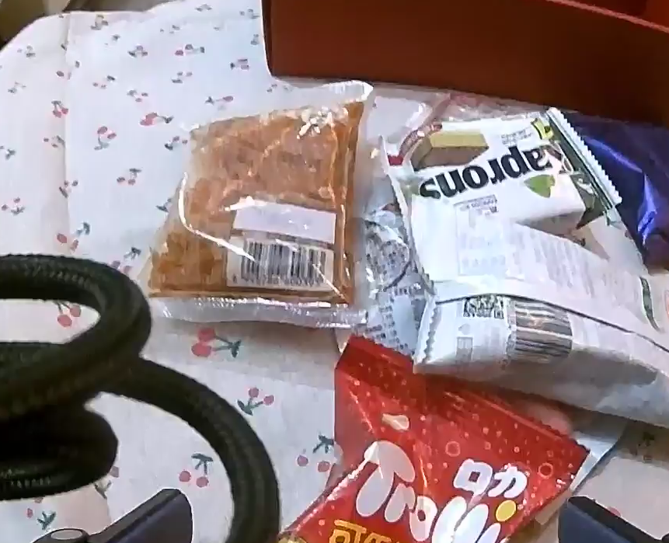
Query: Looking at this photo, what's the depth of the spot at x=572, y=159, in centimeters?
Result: 22.3 cm, roughly.
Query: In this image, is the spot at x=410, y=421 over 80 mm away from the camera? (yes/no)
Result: yes
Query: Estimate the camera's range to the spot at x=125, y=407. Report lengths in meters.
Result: Roughly 0.190 m from the viewpoint.
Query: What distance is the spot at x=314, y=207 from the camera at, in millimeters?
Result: Its depth is about 218 mm.
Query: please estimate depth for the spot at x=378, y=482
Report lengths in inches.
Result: About 5.8 in.
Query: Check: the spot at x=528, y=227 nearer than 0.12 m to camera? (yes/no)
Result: no
